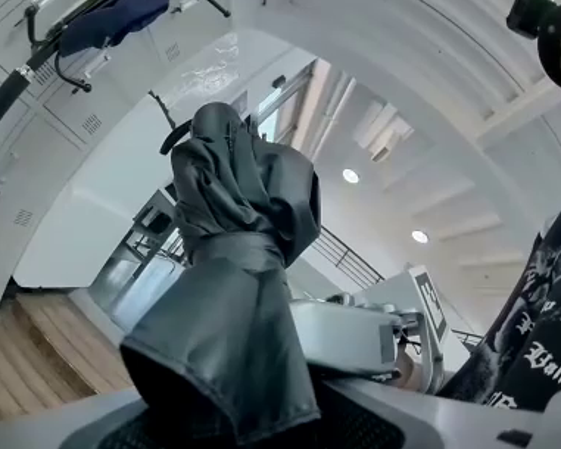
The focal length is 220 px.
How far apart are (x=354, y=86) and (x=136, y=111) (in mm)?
4604

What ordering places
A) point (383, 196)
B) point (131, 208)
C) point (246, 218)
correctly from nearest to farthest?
point (246, 218)
point (131, 208)
point (383, 196)

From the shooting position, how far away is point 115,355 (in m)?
0.812

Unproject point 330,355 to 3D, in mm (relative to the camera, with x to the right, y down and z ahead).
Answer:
(21, 50, 77)

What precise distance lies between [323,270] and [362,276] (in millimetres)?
1329

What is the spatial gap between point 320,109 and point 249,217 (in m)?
5.555

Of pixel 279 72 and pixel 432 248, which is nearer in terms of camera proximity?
pixel 279 72

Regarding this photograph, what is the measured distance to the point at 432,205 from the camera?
5209 mm

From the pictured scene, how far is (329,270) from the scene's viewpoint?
6388mm

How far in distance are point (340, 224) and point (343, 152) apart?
2.197 meters

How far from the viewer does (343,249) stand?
6.692m

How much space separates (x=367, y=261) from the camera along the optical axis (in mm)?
6850

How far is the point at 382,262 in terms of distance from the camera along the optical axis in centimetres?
672.0

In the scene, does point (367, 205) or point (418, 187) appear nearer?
point (418, 187)

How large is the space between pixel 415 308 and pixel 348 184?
21.060 ft

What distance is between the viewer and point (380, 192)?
19.129 ft

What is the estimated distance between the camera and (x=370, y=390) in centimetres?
7.4

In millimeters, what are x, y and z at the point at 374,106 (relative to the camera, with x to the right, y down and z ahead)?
(1948, -2467, 4411)

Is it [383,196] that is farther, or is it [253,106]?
[383,196]

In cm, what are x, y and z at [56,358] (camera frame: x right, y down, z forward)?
(-90.9, 50.2, 52.1)

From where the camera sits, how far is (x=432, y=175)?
15.496ft

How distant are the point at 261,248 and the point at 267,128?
471.2 centimetres

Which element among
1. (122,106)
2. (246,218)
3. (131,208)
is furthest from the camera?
(131,208)
